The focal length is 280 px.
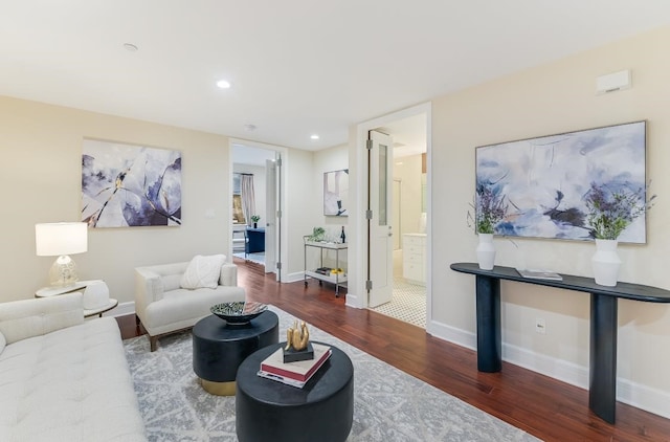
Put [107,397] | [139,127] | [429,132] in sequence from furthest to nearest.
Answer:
[139,127] > [429,132] > [107,397]

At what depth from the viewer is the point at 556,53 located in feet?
7.24

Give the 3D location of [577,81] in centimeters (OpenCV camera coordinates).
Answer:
(187, -108, 220)

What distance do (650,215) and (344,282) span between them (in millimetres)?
3579

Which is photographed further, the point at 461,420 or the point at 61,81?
the point at 61,81

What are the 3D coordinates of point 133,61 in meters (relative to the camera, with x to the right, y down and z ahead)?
(-1.64, -1.30, 2.32)

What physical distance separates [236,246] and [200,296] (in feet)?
22.7

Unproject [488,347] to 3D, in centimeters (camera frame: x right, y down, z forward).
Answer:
(128, 105, 237)

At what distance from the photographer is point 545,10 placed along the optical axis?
1.76 meters

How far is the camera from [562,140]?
87.8 inches

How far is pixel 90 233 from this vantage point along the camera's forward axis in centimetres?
345

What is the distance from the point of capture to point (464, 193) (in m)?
2.85

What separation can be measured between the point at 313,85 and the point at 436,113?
4.40 ft

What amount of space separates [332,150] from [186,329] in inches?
146

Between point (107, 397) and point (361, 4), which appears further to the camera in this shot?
point (361, 4)

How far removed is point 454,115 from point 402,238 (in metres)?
3.28

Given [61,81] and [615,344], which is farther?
[61,81]

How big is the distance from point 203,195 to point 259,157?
3.99m

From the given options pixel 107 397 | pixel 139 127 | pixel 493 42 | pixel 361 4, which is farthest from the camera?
pixel 139 127

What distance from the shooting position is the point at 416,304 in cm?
412

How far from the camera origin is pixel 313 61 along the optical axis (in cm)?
234

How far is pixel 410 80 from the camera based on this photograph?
2.67m

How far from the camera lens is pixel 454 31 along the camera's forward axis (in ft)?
6.42
